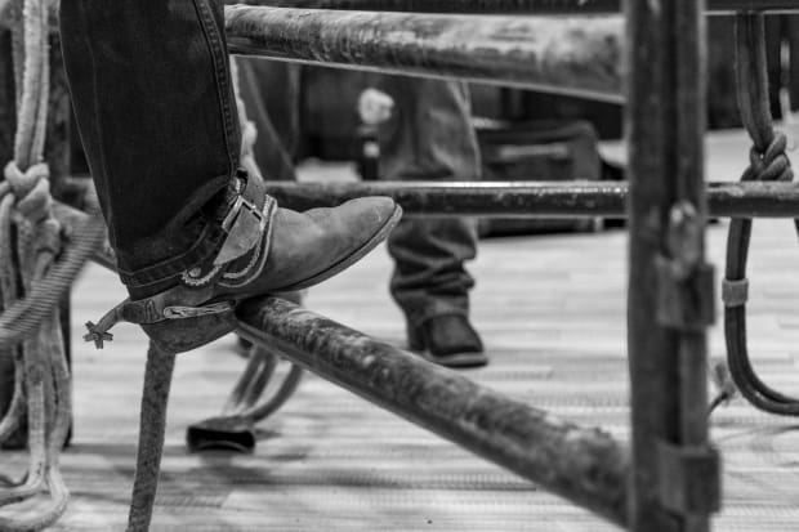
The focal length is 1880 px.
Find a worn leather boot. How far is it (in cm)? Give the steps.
Position in the image: (254, 266)
Endpoints: (86, 340), (391, 199)
Size in pixels = √((391 - 86)² + (340 - 199)²) = 336 px
Physical size ≈ 37.1 cm
Distance from the camera = focal length × physical size / size in pixels = 1880 × 37.1 / 336 = 207.6 cm
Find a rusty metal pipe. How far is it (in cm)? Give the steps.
Position in the image: (442, 48)
Endpoints: (226, 28), (620, 59)
Size in pixels = √((620 - 226)² + (59 - 28)²) = 395 px
Physical size ≈ 34.9 cm
Distance from the camera = focal length × physical size / size in pixels = 1880 × 34.9 / 395 = 166.1 cm
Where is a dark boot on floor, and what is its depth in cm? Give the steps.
Position in the image: (447, 342)
Endpoints: (409, 330), (487, 357)
Size in pixels = √((487 - 409)² + (357 - 330)²) = 83 px
Physical size ≈ 15.5 cm
Distance from the camera = focal length × physical size / size in pixels = 1880 × 15.5 / 83 = 351.1 cm
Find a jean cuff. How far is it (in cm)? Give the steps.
Position in the image: (178, 260)
Endpoints: (126, 285), (224, 233)
Size in pixels = √((224 - 126)² + (285 - 233)²) = 111 px
Physical size ≈ 12.0 cm
Distance from the camera = focal length × physical size / size in pixels = 1880 × 12.0 / 111 = 203.2 cm
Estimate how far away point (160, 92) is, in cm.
202.0
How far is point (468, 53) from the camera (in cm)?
163.3
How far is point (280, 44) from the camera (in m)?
1.986
